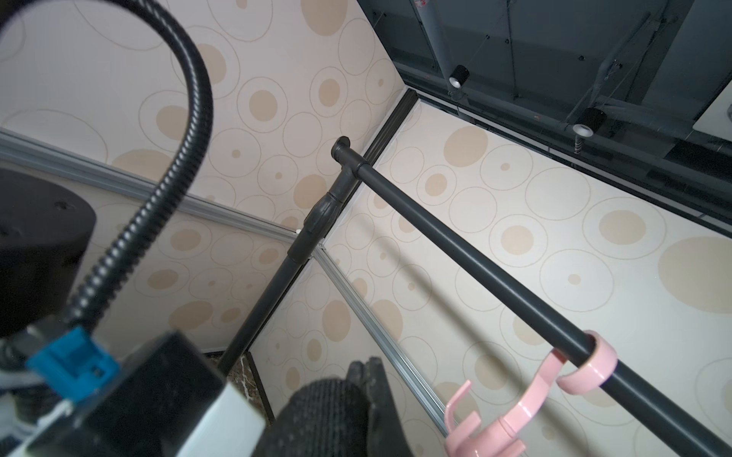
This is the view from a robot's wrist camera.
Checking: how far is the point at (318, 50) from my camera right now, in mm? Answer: 530
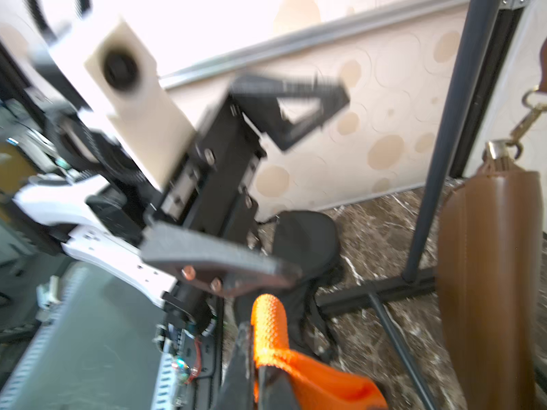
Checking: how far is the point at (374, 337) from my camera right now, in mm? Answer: 441
